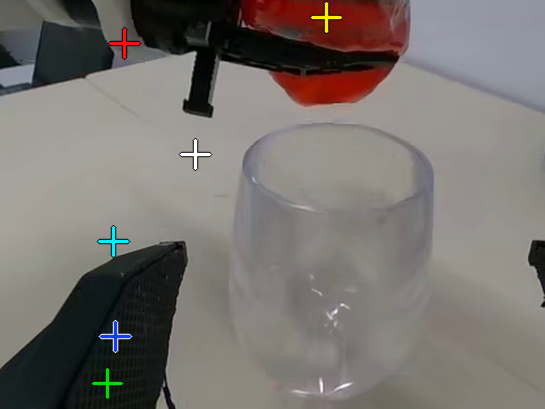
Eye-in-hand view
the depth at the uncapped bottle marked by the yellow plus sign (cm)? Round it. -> Looks like 20 centimetres.
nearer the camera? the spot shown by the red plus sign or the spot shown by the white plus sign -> It's the spot shown by the red plus sign.
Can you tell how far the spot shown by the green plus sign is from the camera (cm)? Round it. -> Looks like 7 centimetres.
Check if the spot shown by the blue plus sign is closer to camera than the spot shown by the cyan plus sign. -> yes
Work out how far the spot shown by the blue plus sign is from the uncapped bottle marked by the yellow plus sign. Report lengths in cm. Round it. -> About 16 centimetres apart.
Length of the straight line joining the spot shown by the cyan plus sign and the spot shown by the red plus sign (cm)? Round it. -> Estimated: 21 centimetres.
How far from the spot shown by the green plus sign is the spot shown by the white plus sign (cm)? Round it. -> I'd say 45 centimetres.
